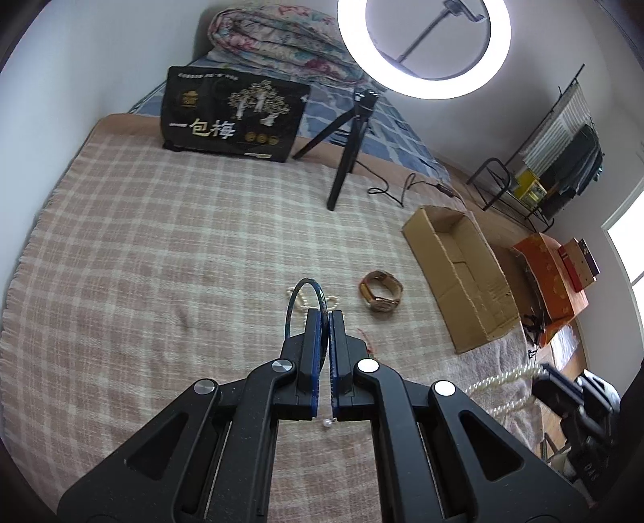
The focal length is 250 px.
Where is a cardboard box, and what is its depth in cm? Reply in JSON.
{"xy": [481, 295], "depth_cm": 43.5}
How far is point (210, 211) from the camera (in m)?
0.310
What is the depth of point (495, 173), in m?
1.685
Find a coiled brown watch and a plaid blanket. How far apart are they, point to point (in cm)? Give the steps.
Coiled brown watch: at (378, 304), depth ≈ 31.4 cm
Plaid blanket: at (159, 262), depth ≈ 24.1 cm
Gap across the image ≈ 26.5 cm
Depth gap = 31.4 - 24.1 = 7.3 cm
Distance = sqrt(gap across the image^2 + depth gap^2) = sqrt(26.5^2 + 7.3^2) = 27.5 cm
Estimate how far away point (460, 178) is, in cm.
186.0
